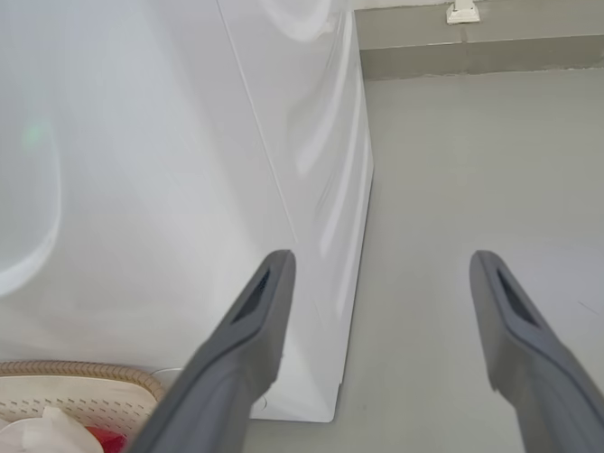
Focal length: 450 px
### Give me the range from the camera to the machine located at (152, 93). In centimeters, please. Use a full sentence.
Relative to the camera, the machine located at (152, 93) sits at a depth of 21.3 cm.

### how far away is the machine located at (152, 93) from the low grey kerb located at (602, 49)
In centimeters, please. Use a full sentence.
The distance of the low grey kerb located at (602, 49) from the machine located at (152, 93) is about 106.4 cm.

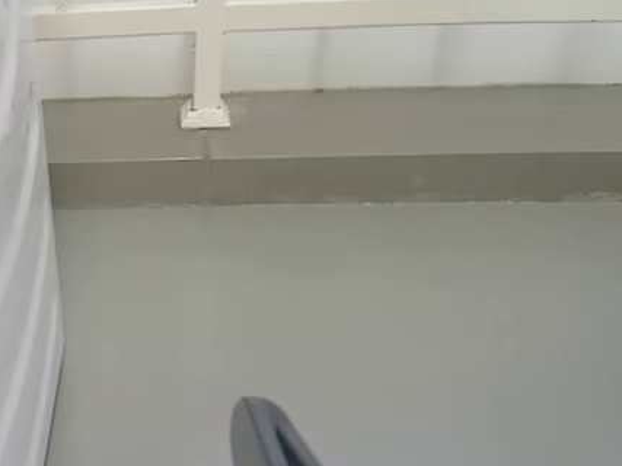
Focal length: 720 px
### Give me the range from the camera to point (334, 178). In centimeters, please. Use a full sentence.
Relative to the camera, point (334, 178) sits at a depth of 117.7 cm.

### how far away is the low grey kerb located at (519, 158) from point (557, 425)
In centimeters, please. Use a full sentence.
The distance of point (557, 425) from the low grey kerb located at (519, 158) is about 51.6 cm.

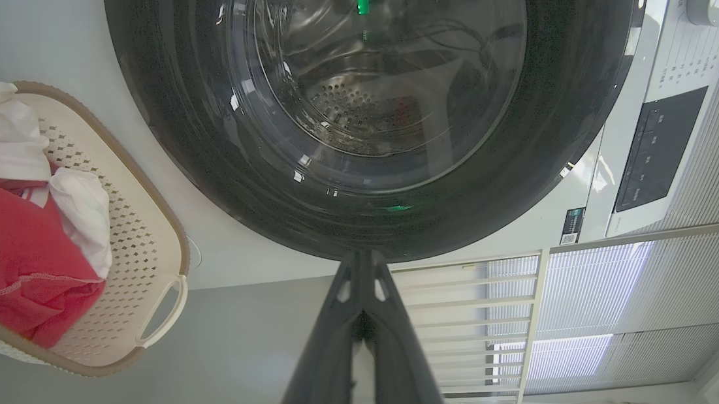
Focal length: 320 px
### Give me the range from the camera to the basket located at (139, 239). In centimeters, please. Use a full sentence.
Relative to the camera, the basket located at (139, 239) sits at a depth of 48.9 cm.

### how far away is the basket located at (139, 239) from point (412, 280)
In centimeters, please. Use a full sentence.
The distance of point (412, 280) from the basket located at (139, 239) is about 171.9 cm.

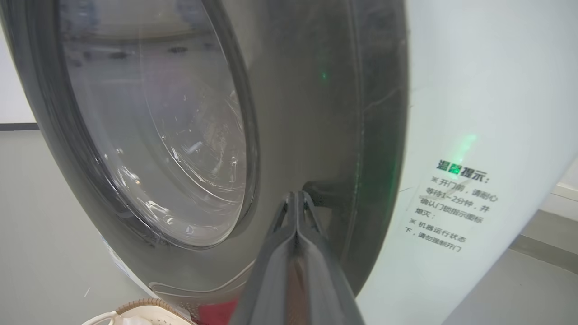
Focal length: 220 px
### Give me the range from the camera to point (466, 258). In centimeters, please. Use a full sentence.
Relative to the camera, point (466, 258) sits at a depth of 13.0 cm.

### how far away is point (479, 74) from the Chinese notice sticker located at (456, 203)
In centimeters, please. Use a full sentence.
The distance of the Chinese notice sticker located at (456, 203) from point (479, 74) is about 7.0 cm.

